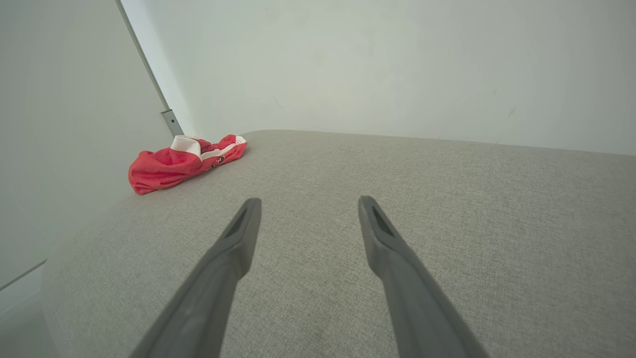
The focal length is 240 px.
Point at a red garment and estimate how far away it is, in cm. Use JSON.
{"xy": [162, 168], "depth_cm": 37.1}
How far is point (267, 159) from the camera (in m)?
0.403
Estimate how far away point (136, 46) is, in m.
0.844
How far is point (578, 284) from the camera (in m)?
0.145
